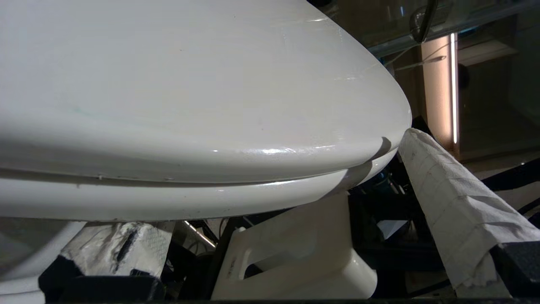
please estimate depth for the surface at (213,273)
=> 0.480 m
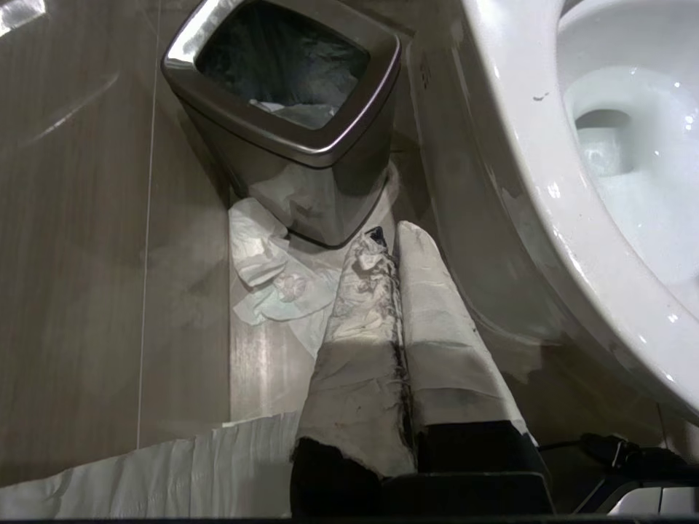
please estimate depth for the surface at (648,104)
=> 0.514 m
